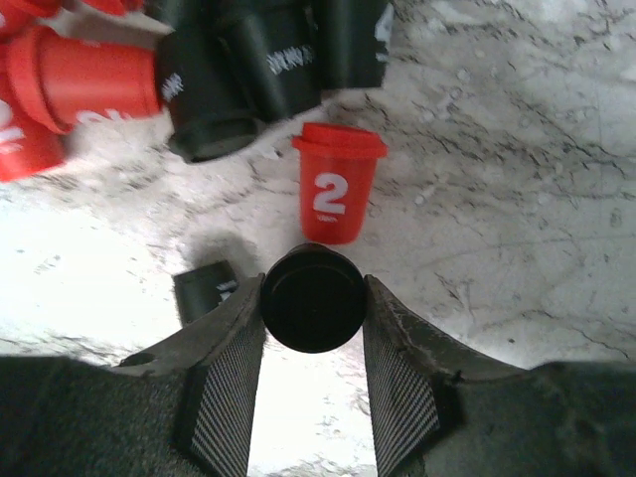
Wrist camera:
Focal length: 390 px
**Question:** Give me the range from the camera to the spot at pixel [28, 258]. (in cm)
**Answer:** about 17.3 centimetres

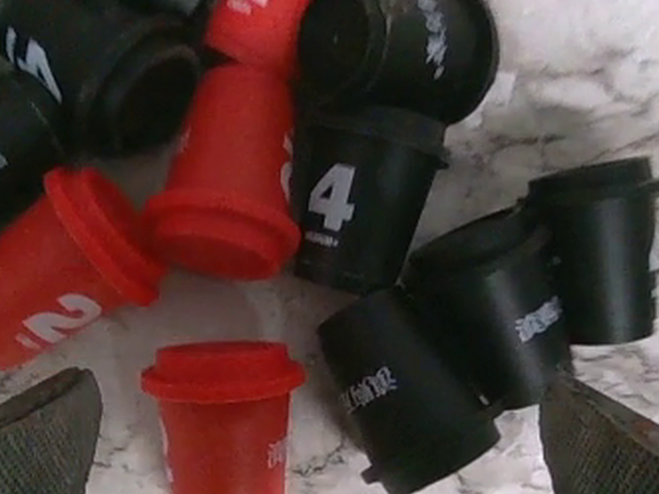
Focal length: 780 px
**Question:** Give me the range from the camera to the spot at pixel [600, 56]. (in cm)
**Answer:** about 22.2 centimetres

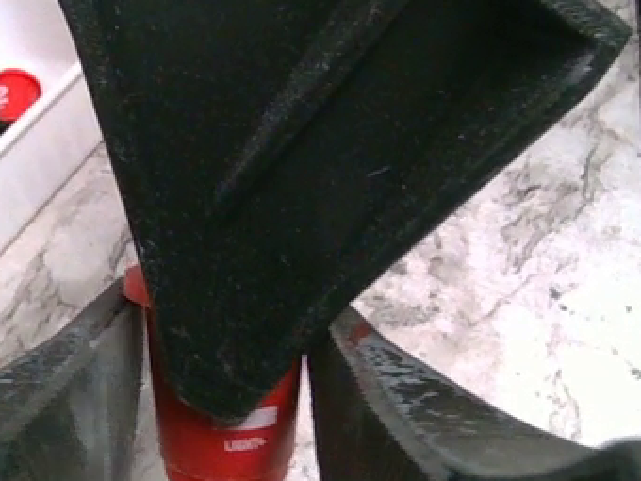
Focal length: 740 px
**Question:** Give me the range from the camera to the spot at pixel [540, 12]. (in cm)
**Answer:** about 8.4 centimetres

